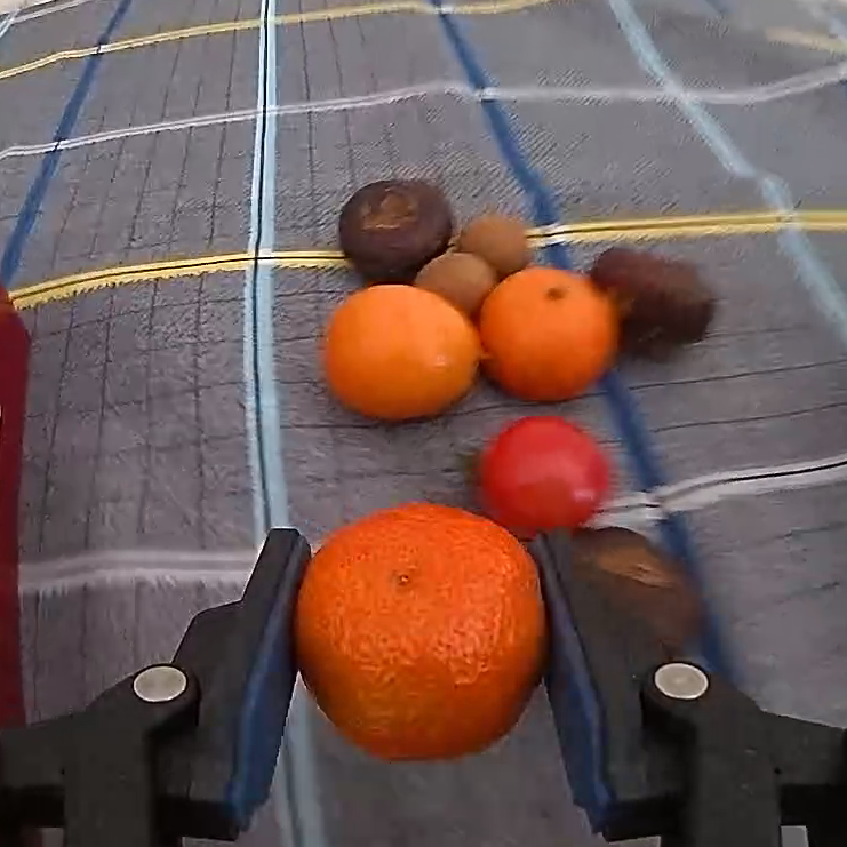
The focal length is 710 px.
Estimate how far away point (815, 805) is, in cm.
6.1
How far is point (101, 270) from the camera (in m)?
0.237
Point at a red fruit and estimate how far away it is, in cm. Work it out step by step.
Pixel: (543, 472)
Edge pixels: (478, 483), (607, 463)
Size in pixels = sqrt((607 - 478)^2 + (483 - 463)^2) = 131 px
Physical size ≈ 3.1 cm
Distance from the camera = focal length * physical size / size in pixels = 710 * 3.1 / 131 = 16.8 cm
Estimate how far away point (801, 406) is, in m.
0.201
